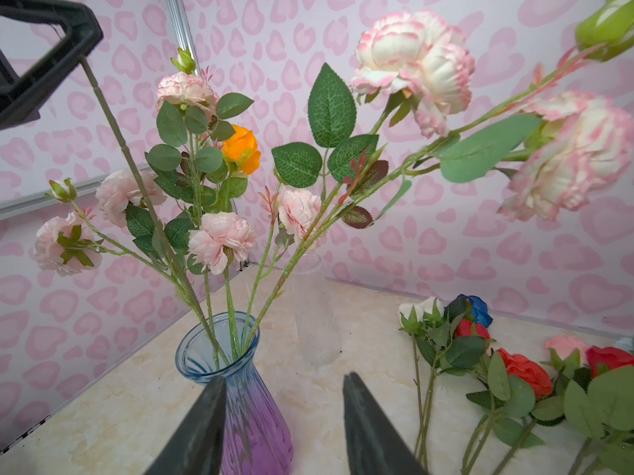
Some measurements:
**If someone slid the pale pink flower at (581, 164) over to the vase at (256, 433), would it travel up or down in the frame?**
down

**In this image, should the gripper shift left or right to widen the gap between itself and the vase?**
right

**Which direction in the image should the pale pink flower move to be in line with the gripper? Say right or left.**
left

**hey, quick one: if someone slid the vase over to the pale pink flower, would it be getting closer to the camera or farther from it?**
closer

